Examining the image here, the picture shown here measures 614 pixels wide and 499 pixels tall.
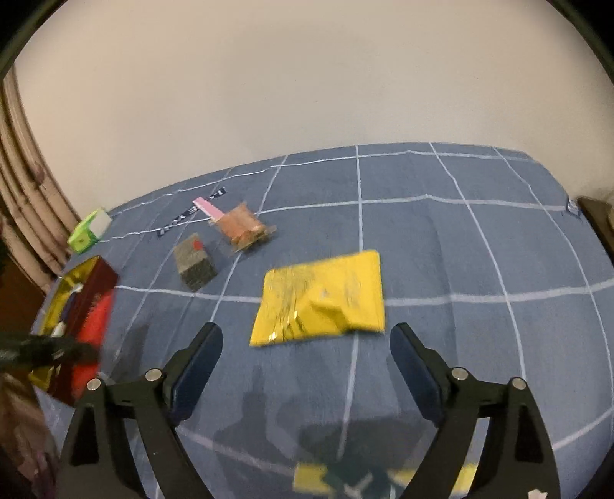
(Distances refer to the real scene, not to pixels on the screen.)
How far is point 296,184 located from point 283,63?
20.9 centimetres

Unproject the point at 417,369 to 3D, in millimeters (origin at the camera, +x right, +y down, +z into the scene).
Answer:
(41, 40, 74)

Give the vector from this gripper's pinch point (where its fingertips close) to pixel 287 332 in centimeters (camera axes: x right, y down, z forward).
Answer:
(-1.4, 1.2, 2.7)

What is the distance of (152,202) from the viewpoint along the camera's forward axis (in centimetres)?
45.6

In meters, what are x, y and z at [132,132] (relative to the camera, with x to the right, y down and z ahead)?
(-0.421, -0.311, 0.392)

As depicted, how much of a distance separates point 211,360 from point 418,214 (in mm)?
218

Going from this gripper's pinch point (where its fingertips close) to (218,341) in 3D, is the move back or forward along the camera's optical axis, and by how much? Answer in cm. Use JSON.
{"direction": "back", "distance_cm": 3.0}

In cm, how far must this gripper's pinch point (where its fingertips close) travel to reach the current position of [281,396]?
5.5

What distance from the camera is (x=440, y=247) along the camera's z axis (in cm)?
18.3

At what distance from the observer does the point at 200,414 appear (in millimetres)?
135

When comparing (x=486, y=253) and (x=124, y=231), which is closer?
(x=486, y=253)

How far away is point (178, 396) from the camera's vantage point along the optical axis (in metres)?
0.060

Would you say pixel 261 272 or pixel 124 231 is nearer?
pixel 261 272

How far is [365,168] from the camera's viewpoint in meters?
0.297

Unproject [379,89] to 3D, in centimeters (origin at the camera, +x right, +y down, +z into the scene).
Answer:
(11.2, -26.3, 28.0)

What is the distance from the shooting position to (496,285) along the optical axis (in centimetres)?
14.2

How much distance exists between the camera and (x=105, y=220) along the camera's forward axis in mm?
479

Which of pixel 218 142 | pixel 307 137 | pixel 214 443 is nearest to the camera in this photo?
pixel 214 443

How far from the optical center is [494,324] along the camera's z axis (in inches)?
4.92

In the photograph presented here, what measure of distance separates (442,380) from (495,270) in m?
0.147

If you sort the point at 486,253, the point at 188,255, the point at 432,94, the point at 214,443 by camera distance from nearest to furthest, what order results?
1. the point at 214,443
2. the point at 486,253
3. the point at 188,255
4. the point at 432,94

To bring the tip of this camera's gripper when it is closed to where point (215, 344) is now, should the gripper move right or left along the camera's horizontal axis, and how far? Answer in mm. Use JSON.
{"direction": "left", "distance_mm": 42}

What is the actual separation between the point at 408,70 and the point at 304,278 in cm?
34.2

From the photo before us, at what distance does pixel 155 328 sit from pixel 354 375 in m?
0.198

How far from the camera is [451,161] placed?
268 millimetres

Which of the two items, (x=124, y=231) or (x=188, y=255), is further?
(x=124, y=231)

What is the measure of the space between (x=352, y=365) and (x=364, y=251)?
0.091m
